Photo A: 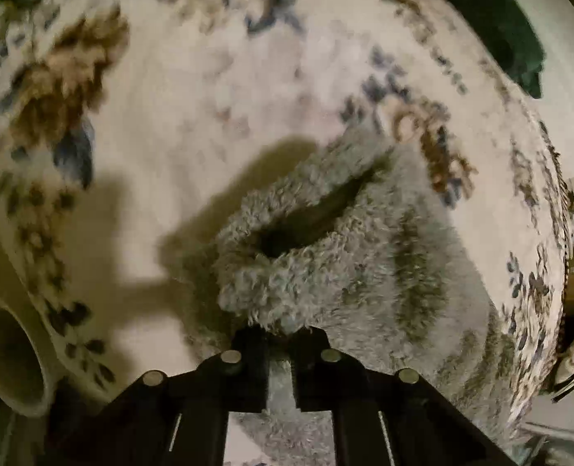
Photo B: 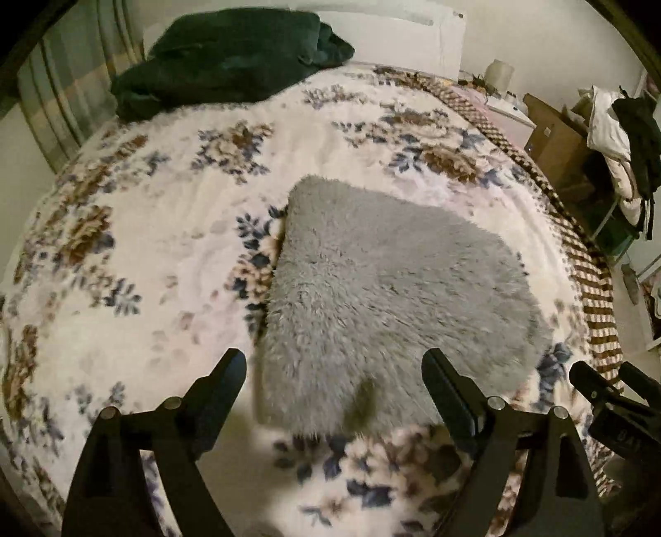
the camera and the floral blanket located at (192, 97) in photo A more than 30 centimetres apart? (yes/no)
no
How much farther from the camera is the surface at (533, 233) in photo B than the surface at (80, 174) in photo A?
21.4 centimetres
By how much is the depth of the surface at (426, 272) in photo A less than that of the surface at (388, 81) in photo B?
53.9 centimetres
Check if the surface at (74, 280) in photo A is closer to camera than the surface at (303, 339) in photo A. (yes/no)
no
